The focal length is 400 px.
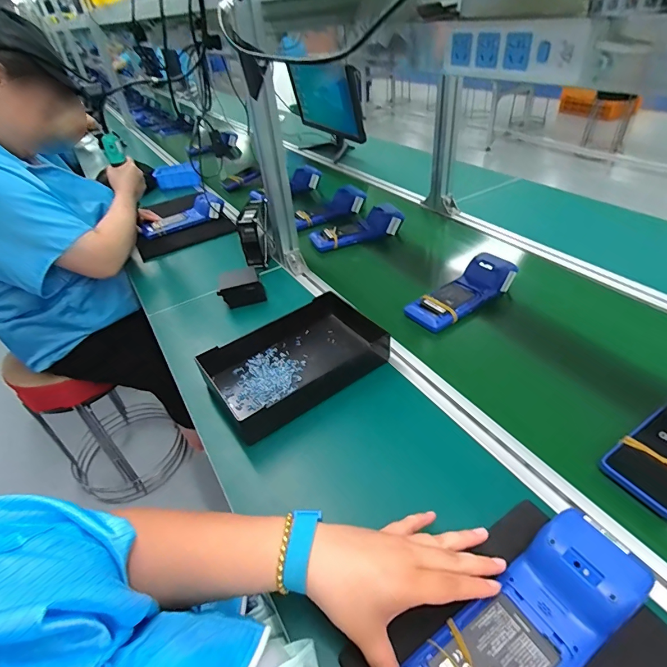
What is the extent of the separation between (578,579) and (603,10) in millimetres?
514

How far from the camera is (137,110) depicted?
2.34 metres

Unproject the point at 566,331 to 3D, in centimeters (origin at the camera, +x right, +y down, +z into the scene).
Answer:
(72.9, -0.6, 125.9)

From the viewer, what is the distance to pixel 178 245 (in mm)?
1021

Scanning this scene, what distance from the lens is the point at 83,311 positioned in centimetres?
93.6

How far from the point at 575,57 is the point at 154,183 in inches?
49.25

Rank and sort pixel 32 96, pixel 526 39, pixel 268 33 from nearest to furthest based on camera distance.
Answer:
pixel 526 39 → pixel 268 33 → pixel 32 96

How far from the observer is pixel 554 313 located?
126.9 centimetres

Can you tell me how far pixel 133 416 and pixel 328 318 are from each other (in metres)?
1.13

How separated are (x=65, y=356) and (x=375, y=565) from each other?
0.90 metres

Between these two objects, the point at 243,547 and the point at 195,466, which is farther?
the point at 195,466

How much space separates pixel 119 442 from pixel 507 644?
1522mm

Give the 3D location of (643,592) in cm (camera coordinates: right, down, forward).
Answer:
(24.9, 20.8, 32.1)

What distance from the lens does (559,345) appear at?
50.32 inches

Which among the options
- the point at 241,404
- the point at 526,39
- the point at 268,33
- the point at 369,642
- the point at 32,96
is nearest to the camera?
the point at 369,642

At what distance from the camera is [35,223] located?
2.496 feet

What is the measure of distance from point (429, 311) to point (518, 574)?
42.6 centimetres

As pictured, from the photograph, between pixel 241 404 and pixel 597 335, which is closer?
pixel 241 404

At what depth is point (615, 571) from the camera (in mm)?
330

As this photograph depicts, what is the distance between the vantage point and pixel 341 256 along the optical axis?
0.93 metres

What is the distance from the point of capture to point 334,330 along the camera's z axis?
709 millimetres

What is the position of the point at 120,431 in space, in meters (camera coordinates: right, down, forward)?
(-0.790, 0.364, 1.501)
